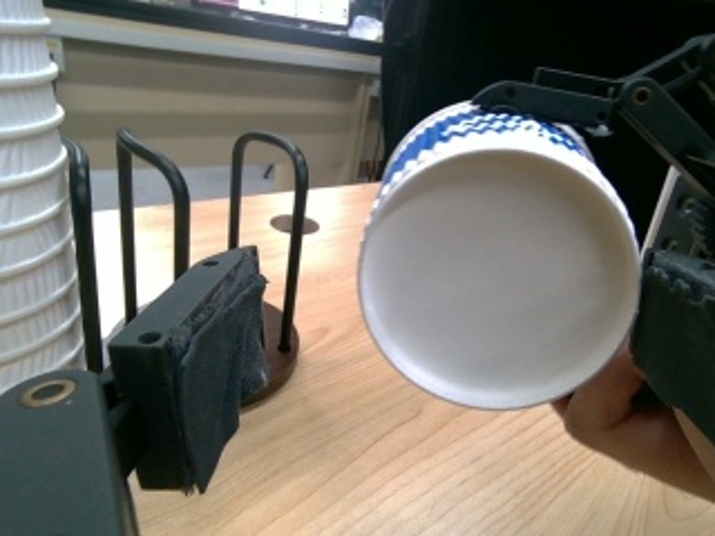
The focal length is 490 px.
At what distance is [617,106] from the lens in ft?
0.437

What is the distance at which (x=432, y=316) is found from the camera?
107 millimetres

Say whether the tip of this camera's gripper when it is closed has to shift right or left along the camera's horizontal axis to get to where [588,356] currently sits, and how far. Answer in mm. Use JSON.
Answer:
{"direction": "right", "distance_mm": 32}

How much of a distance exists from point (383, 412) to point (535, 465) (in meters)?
0.088

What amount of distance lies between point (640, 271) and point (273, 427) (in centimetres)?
21.5

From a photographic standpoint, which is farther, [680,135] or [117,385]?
[680,135]

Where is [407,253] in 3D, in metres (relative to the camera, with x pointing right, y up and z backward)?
(0.011, 0.003, -0.103)

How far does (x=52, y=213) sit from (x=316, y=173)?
1807 millimetres

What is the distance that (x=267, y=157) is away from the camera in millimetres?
1782

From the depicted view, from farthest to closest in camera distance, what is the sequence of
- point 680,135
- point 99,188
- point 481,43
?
point 99,188
point 481,43
point 680,135

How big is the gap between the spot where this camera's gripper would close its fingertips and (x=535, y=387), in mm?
29

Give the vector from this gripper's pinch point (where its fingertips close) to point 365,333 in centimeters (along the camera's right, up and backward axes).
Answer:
(-1.3, -3.9, -23.5)

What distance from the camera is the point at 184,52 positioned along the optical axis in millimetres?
1454

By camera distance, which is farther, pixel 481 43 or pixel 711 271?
pixel 481 43

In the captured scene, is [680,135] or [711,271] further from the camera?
[680,135]

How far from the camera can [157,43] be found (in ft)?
4.540

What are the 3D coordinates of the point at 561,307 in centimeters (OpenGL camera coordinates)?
(4.5, -0.9, -10.3)

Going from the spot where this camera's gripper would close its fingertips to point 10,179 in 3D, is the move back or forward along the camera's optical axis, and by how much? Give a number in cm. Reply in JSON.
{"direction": "forward", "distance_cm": 5.7}

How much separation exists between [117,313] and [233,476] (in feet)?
0.506

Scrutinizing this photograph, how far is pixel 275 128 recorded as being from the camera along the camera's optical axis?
1.746m

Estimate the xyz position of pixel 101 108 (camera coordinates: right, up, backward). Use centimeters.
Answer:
(-69.9, 44.0, -139.3)

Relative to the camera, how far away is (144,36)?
4.463ft

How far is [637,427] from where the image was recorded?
13.3cm

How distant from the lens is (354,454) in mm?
249

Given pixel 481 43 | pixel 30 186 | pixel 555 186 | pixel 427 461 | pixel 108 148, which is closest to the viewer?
pixel 555 186

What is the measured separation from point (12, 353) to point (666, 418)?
22.5cm

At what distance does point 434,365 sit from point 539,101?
0.082 meters
